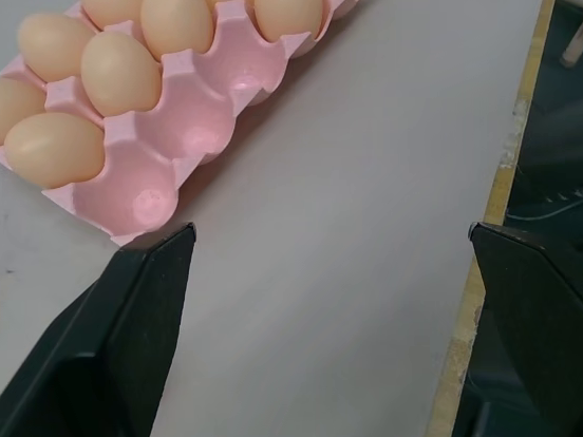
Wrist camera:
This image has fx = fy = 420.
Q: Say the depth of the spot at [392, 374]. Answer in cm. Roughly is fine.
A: roughly 18 cm
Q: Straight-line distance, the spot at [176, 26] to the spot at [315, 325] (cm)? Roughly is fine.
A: roughly 17 cm
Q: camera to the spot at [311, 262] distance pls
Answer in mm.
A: roughly 206 mm
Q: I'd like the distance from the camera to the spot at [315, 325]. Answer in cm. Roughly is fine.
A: roughly 19 cm
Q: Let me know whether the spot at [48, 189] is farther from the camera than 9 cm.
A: yes
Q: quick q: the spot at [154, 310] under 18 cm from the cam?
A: yes
